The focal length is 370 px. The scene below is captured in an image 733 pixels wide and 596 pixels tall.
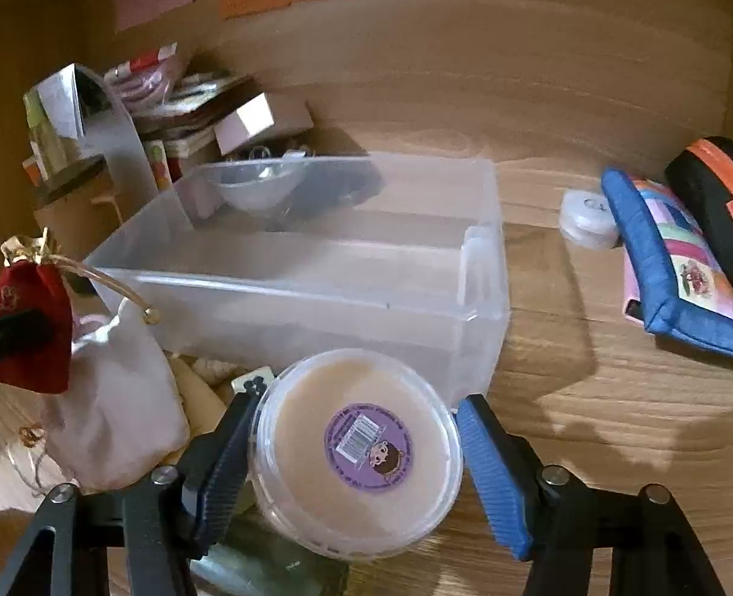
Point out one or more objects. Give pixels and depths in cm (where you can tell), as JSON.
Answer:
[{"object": "round tub", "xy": [356, 457], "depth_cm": 9.6}, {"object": "blue pencil case", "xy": [677, 270], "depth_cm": 17.0}, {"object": "desk", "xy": [605, 481]}, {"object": "green jar", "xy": [271, 577]}]

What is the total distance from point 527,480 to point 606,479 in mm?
127

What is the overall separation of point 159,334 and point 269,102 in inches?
8.54

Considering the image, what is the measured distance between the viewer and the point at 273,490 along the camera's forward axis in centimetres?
8.4

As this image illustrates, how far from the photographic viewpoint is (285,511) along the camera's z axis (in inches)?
3.25

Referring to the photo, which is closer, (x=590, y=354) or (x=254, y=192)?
(x=590, y=354)

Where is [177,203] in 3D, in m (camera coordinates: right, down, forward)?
(-0.160, -0.081, 0.281)

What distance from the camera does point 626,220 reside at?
0.233 m

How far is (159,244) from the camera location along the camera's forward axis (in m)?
0.266

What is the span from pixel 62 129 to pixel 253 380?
0.327m

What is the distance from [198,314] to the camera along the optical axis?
0.190 meters

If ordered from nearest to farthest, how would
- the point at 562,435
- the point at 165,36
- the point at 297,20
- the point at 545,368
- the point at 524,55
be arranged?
the point at 562,435, the point at 545,368, the point at 524,55, the point at 297,20, the point at 165,36

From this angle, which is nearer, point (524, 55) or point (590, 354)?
point (590, 354)

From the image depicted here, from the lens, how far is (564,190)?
0.322 m

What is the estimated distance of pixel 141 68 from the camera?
0.285 metres

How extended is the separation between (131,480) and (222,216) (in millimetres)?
260

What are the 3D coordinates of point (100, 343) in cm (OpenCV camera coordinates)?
(-14.8, 2.4, 16.9)

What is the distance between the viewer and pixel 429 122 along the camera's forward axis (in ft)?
1.073
